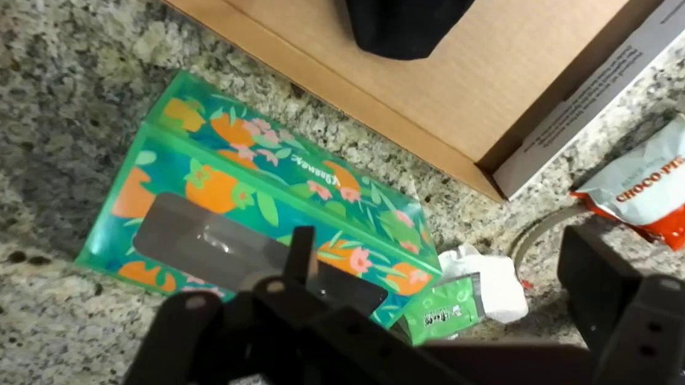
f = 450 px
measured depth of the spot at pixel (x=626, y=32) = 326 mm
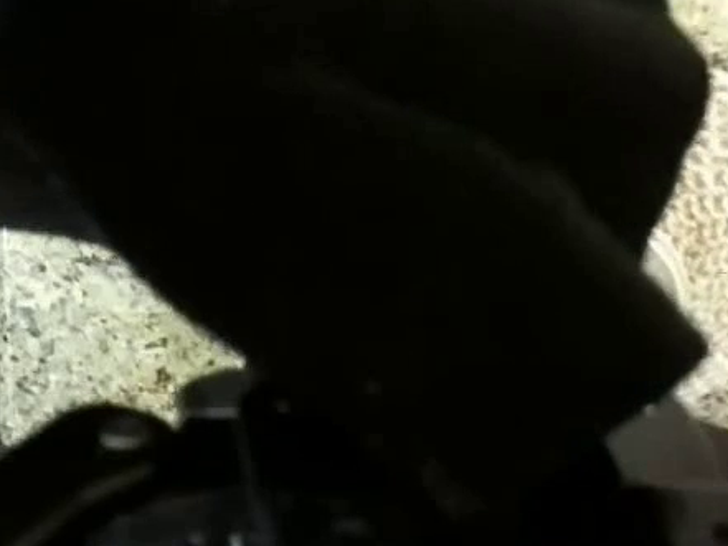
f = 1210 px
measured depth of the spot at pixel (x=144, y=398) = 835 mm
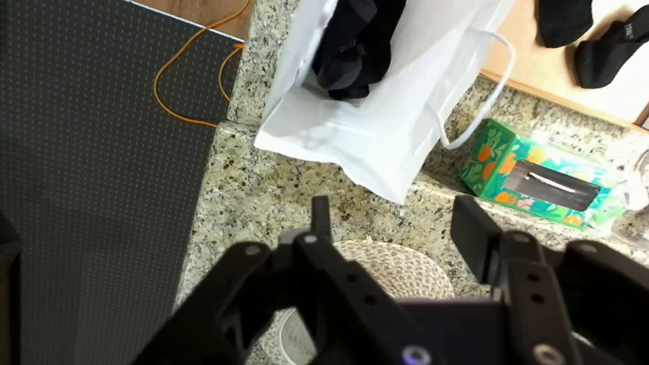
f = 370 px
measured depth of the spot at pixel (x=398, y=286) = 670 mm
